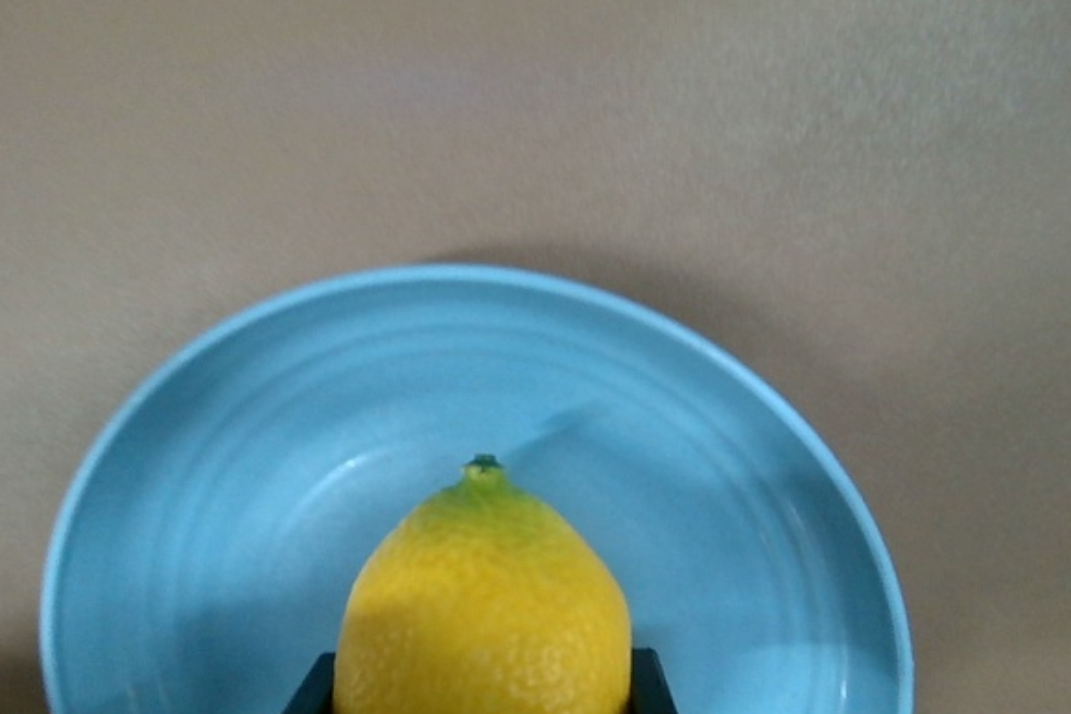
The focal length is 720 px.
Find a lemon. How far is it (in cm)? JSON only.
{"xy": [483, 655], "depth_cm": 12.2}
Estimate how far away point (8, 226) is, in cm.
17.2
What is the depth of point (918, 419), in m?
0.162
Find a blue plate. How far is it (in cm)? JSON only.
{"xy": [229, 502], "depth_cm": 16.9}
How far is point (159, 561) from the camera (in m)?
0.171
